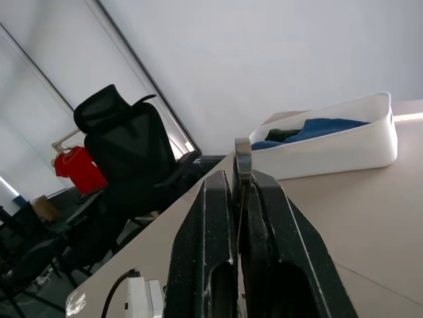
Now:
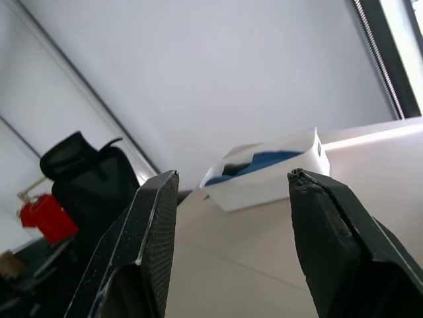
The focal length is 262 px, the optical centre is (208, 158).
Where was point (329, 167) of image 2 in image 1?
[397, 143]
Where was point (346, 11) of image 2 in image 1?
out of view
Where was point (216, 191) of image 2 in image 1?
[261, 157]
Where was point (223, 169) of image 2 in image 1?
[267, 134]
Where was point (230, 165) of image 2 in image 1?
[276, 131]
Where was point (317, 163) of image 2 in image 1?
[389, 135]
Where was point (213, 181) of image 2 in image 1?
[258, 146]
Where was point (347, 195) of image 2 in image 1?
on the gripper
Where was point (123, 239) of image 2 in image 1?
on the gripper
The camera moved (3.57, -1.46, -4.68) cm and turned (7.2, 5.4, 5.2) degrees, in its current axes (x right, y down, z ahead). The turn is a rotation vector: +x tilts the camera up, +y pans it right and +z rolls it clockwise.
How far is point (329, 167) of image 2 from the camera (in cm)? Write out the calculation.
Match in image 1: (397, 143)
Lens distortion: small
With the camera's turn undone = (397, 143) rotated by (-7.2, -5.4, -5.2) degrees = (361, 161)
Parallax in x = 361 - 329 = 32 px
Pixels from centre = 361 - 208 = 153 px
Depth = (focal length * move right - pixels from centre * move ahead) / parallax = (262 * 3.57 - 153 * (-4.68)) / 32 = (935.34 - (-716.04)) / 32 = 1651.38 / 32 = 51.6 cm
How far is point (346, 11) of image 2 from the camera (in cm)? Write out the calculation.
Match in image 1: out of view, so can't triangulate
Depth by eye: about 74.7 cm
